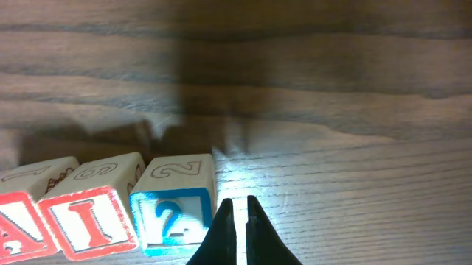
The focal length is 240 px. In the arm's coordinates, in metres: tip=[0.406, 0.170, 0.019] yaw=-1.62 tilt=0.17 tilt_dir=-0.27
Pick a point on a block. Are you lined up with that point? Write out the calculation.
Block: at (26, 240)
Where the gripper would land: (231, 186)
Offset right in the image ~ -0.079 m
Offset up in the image ~ -0.006 m
Image right, in the arm's axes = (cos(yaw), sin(yaw)) = (cos(-1.62), sin(-1.62)) = (-0.049, -0.999)
Image up, in the arm's axes = (-sin(yaw), cos(yaw)) = (0.999, -0.049)
Move = offset right * image right + offset up * image up = -0.079 * (-0.049, -0.999) + (-0.006) * (0.999, -0.049) = (-0.002, 0.079) m
Target = tip + move = (0.406, 0.170) + (-0.002, 0.079) = (0.404, 0.249) m
Length of the move = sqrt((-0.002)**2 + 0.079**2) = 0.079 m
Lined up (within 0.02 m)? 0.079 >= 0.02, so no
